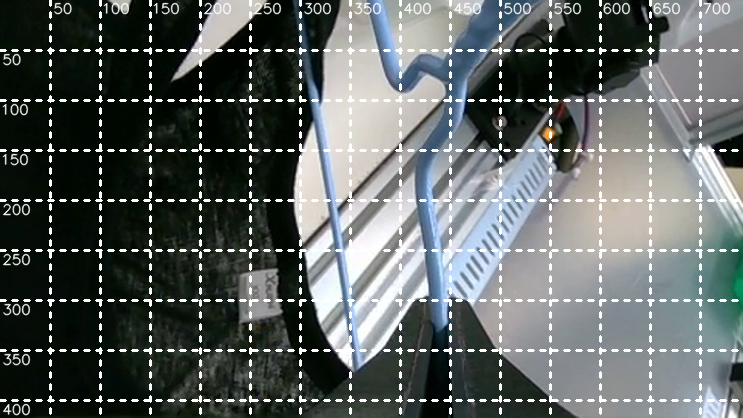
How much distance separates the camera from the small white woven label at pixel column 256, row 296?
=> 35.7 centimetres
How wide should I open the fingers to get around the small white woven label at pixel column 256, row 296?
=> 2.3 centimetres
